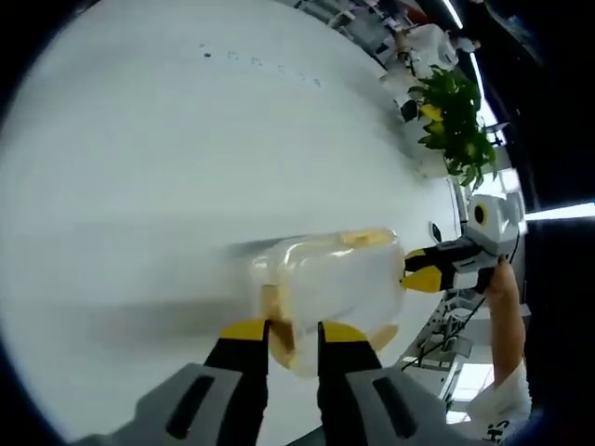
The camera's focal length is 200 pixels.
**Question:** What's the depth to the point at [278, 180]? Reply in plain English.
**Answer:** The picture puts the point at [278, 180] at a depth of 21.6 cm.

**Question:** Need depth of the point at [190, 98] from the camera. Reply in plain English.
**Answer:** As far as I can tell, the point at [190, 98] is 16.2 cm from the camera.

**Question:** the point at [319, 219] vs the point at [176, 154], which is further away
Reply in plain English.
**Answer:** Of the two, the point at [319, 219] and the point at [176, 154], the farther is the point at [319, 219].

**Question:** Find the distance between the point at [160, 141] and the camera. Reply in plain English.
**Answer:** Seen from the camera, the point at [160, 141] lies at a depth of 14.2 cm.

**Question:** Now find how far the point at [176, 154] is from the point at [319, 219]. Reply in plain English.
**Answer:** The direct distance between the point at [319, 219] and the point at [176, 154] works out to 18.0 cm.

**Question:** Straight-line distance, the point at [197, 85] to the point at [229, 207]? Reply in plain English.
**Answer:** The actual distance between the point at [197, 85] and the point at [229, 207] is close to 16.5 cm.

**Question:** distance from camera to the point at [229, 207]? Reply in plain English.
**Answer:** In camera coordinates, the point at [229, 207] has a depth of 17.9 cm.

